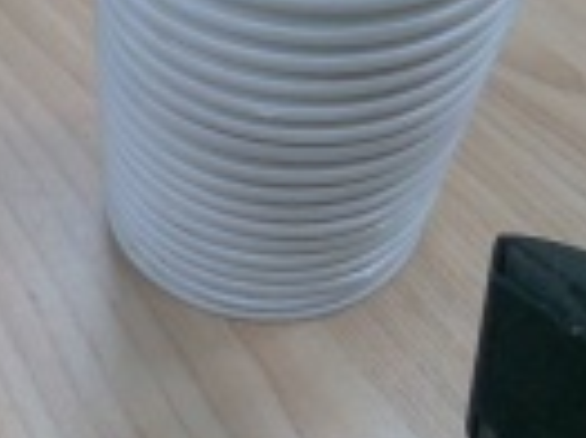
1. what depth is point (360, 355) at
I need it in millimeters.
It's 208 millimeters away.
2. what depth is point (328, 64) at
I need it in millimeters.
It's 149 millimeters away.
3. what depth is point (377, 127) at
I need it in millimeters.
It's 163 millimeters away.
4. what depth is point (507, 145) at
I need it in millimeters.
It's 246 millimeters away.
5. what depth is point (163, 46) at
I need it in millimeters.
It's 152 millimeters away.
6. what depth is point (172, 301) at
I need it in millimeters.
It's 210 millimeters away.
